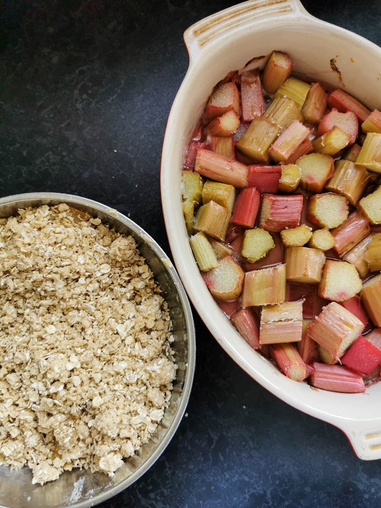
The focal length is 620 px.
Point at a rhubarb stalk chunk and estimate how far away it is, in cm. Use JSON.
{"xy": [335, 329], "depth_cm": 35.4}
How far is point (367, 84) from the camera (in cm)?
36.8
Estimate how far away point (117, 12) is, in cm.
39.7
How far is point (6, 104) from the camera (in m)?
0.391
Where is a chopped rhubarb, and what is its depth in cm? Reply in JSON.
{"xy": [336, 378], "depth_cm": 36.0}
